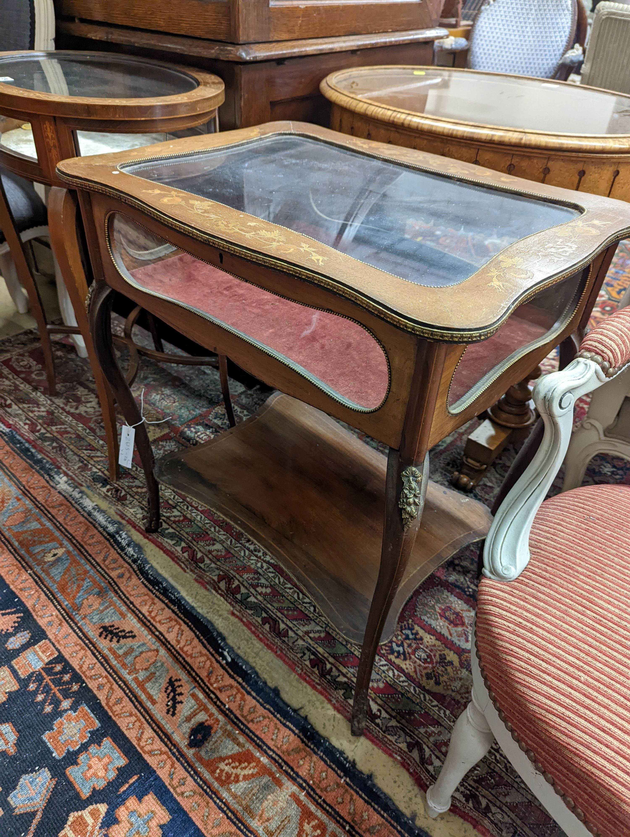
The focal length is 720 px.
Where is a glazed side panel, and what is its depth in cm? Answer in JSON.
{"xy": [256, 356], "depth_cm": 99.3}
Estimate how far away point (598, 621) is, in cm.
84.0
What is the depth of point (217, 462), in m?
1.457
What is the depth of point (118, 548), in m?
1.444
